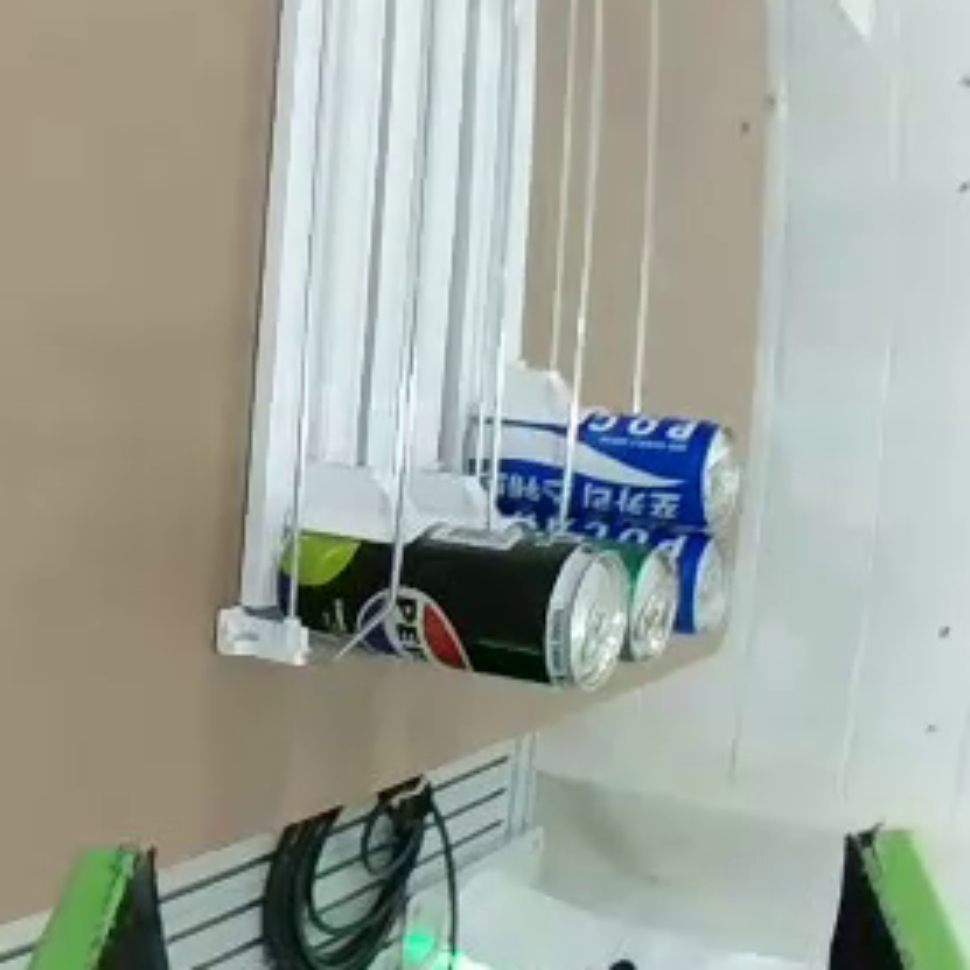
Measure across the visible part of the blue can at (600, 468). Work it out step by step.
Actual span: about 12.0 cm
Edge pixels: (500, 462), (738, 477)
Apparent span = sqrt((738 - 500)^2 + (477 - 462)^2) = 238 px
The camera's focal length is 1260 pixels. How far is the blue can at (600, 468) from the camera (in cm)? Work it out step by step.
Depth = focal length * actual span / apparent span = 1260 * 12.0 / 238 = 63.5 cm
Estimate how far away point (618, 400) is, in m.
0.826
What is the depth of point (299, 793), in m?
0.582
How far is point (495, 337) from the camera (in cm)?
67.0
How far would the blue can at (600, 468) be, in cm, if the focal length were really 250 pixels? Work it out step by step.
Depth = focal length * actual span / apparent span = 250 * 12.0 / 238 = 12.6 cm
